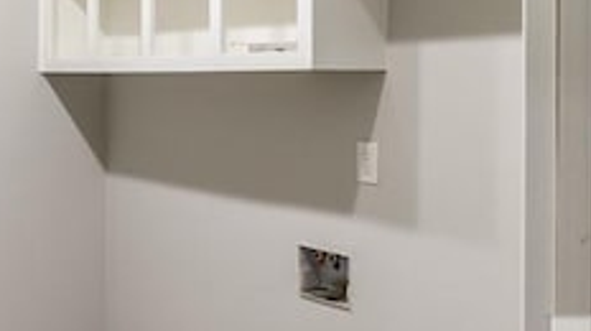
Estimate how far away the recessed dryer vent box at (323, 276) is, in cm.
243.8
